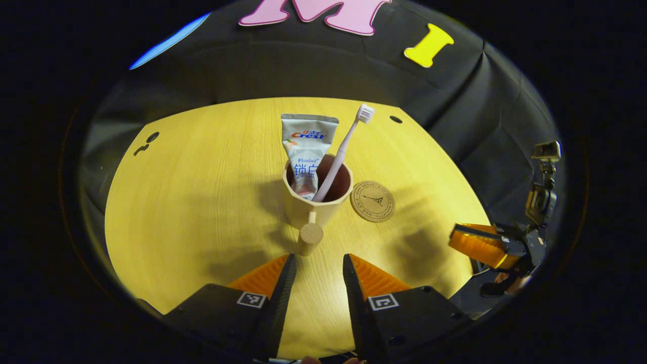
<question>Nearer to camera: the spot at column 255, row 285, or the spot at column 429, row 275?</question>
<answer>spot at column 255, row 285</answer>
<question>At what distance from the camera does the spot at column 231, row 240 appear, in cm?</question>
<answer>19.3</answer>
<question>Is the spot at column 273, row 219 nearer the camera than the spot at column 192, row 126, or is it the reverse?</question>
<answer>spot at column 273, row 219</answer>
<question>Estimate the distance that separates the spot at column 255, row 285 and the spot at column 231, row 240. In cm, please.</question>
<answer>13.7</answer>
